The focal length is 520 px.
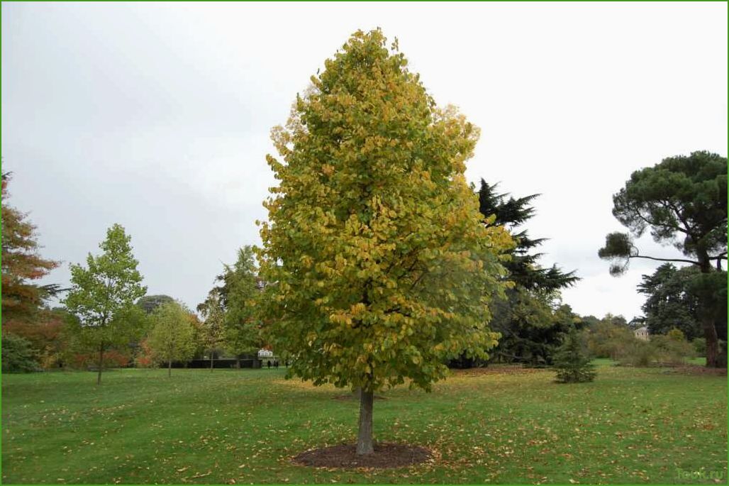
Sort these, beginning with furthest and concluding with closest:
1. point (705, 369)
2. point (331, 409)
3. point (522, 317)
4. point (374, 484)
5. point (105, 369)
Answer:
point (105, 369) → point (522, 317) → point (705, 369) → point (331, 409) → point (374, 484)

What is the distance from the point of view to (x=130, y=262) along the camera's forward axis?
2658 cm

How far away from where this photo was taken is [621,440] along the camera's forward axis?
10.2 m

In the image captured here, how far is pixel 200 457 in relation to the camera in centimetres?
984

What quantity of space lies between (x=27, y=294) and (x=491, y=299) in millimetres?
21512

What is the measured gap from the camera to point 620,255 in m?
27.6

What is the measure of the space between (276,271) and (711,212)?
80.7 feet

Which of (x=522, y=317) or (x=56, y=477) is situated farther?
(x=522, y=317)

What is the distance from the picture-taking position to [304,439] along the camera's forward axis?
37.2 ft

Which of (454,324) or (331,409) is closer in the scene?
(454,324)

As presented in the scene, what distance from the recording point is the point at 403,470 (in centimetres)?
865

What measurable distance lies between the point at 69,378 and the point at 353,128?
98.7ft

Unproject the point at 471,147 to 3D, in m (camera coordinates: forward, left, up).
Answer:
(9.95, -2.04, 1.83)

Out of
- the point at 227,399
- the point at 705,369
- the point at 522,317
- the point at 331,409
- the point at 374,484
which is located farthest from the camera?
the point at 522,317

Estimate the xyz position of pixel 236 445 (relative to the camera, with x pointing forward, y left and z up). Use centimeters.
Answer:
(1082, 266, -422)

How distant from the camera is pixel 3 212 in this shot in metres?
22.5

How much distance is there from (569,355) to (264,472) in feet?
52.1

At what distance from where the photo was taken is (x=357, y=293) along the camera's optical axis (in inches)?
332

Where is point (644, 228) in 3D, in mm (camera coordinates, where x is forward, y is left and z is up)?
(27375, -14732, 784)

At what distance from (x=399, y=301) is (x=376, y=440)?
174 inches

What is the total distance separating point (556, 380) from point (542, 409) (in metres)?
8.06

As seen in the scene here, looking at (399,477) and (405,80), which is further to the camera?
(405,80)

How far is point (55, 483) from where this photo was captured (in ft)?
27.7
